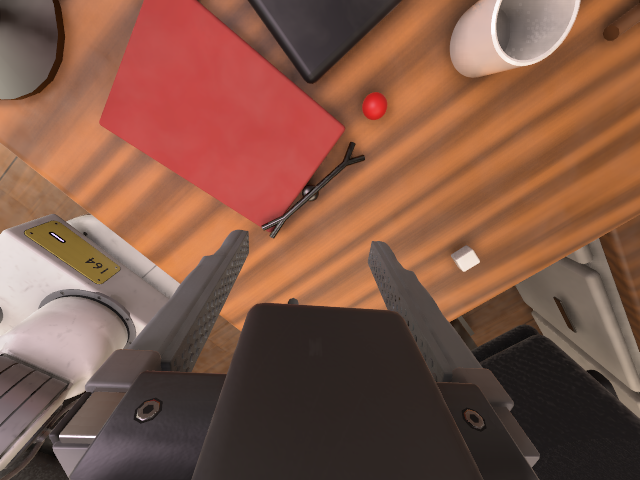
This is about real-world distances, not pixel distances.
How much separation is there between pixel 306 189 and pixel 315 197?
15mm

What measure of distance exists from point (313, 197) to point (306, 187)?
1.5cm

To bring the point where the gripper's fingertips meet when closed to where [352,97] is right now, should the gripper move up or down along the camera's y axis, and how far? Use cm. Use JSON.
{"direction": "up", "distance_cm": 16.8}

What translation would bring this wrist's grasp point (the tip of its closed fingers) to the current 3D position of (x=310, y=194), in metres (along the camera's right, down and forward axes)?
(-0.005, -0.061, 0.140)

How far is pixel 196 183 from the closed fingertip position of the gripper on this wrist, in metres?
0.206

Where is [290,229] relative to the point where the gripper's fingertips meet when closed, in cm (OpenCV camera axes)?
(-3.5, -1.9, 18.4)

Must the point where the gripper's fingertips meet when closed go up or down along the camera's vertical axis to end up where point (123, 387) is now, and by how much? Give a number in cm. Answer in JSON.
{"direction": "down", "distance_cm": 3.1}

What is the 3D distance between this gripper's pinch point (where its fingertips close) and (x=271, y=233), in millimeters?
164

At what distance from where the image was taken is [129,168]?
1.021ft

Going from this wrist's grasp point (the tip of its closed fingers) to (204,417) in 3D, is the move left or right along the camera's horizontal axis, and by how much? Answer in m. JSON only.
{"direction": "left", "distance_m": 0.016}

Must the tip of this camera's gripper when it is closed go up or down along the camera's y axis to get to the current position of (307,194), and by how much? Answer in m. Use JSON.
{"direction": "up", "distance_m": 0.061}

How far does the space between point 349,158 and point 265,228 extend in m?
0.135

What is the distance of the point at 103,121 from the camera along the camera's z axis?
0.270 metres

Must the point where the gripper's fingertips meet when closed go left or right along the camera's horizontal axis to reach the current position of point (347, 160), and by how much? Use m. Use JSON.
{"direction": "right", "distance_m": 0.040}

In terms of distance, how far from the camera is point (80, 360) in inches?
13.81

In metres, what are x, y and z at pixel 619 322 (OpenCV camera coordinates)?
(0.867, 0.239, 0.727)

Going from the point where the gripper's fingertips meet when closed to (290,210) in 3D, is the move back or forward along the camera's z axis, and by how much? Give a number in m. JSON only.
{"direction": "forward", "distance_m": 0.144}

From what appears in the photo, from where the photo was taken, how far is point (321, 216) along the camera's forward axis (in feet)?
1.135

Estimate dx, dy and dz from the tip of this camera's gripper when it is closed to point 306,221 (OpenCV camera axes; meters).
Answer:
(-0.012, -0.030, 0.180)

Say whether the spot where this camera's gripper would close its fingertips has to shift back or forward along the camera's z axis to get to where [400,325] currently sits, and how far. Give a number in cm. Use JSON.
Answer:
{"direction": "back", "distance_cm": 12.1}
